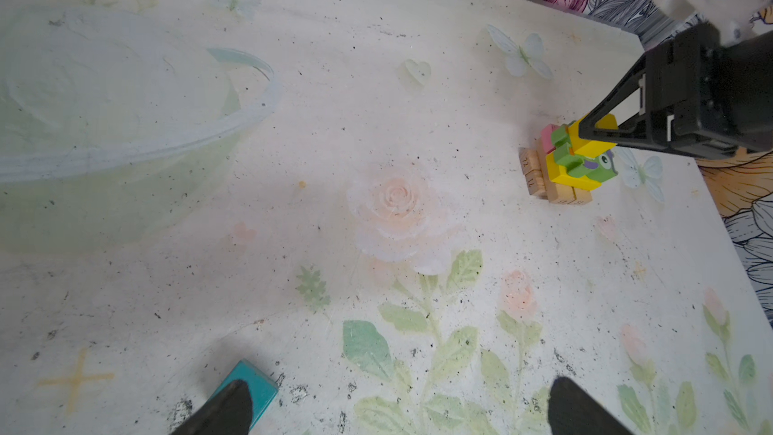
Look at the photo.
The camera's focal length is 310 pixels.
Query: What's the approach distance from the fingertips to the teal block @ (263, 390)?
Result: 6.3 centimeters along the approach axis.
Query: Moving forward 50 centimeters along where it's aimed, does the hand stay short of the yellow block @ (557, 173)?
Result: no
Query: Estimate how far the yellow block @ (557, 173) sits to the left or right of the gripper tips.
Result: Estimate: 16.9 centimeters right.
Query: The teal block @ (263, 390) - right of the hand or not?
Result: no
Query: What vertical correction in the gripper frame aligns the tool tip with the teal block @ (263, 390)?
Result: Move 7.9 centimeters down.
